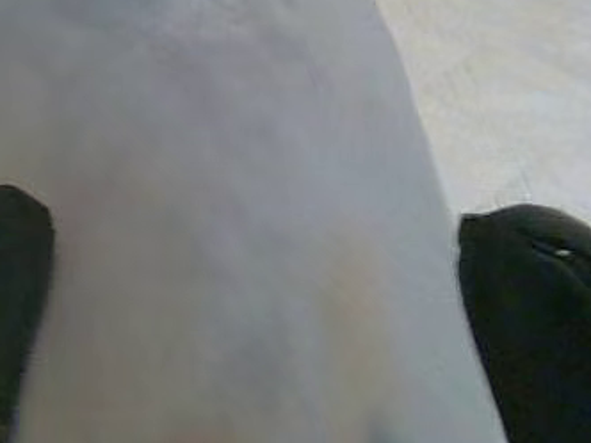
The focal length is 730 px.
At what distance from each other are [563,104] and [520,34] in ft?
0.334

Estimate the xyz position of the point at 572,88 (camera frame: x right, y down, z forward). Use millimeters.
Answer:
(183, -90, 510)

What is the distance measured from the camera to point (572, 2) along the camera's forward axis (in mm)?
621

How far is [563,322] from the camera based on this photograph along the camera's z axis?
3.23 inches

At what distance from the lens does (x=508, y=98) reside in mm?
494

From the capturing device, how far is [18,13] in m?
0.141

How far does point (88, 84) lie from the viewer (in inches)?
5.82

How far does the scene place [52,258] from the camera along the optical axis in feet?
0.311

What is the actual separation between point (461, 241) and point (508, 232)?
1.1 cm

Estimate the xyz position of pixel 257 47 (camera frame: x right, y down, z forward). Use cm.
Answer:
(-1.0, -4.3, 17.9)

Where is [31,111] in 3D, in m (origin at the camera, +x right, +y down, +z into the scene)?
(-0.052, -0.021, 0.136)

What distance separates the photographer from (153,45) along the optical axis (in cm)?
14.9

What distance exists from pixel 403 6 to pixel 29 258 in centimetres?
56.1

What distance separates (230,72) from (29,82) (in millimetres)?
50

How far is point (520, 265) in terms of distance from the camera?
91 millimetres

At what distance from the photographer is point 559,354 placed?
82mm
